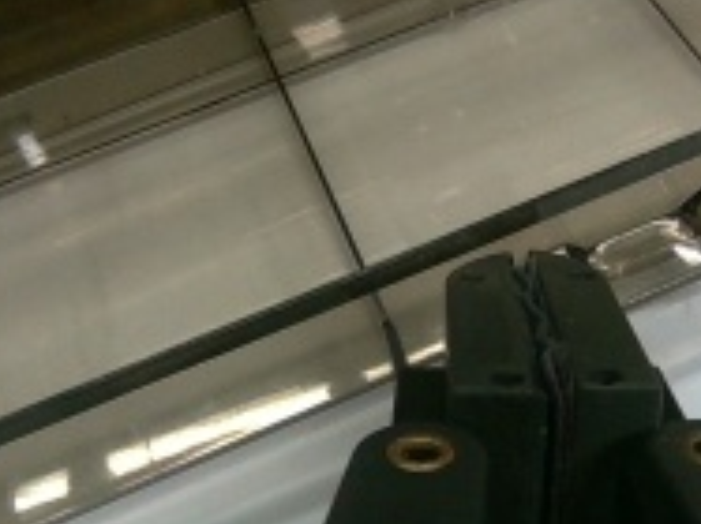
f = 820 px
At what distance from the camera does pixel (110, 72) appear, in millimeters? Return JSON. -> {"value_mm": 168}
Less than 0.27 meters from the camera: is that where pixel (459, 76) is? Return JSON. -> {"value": true}
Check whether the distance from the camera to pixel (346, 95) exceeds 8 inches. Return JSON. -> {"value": false}
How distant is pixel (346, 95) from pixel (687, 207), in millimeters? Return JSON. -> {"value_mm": 77}
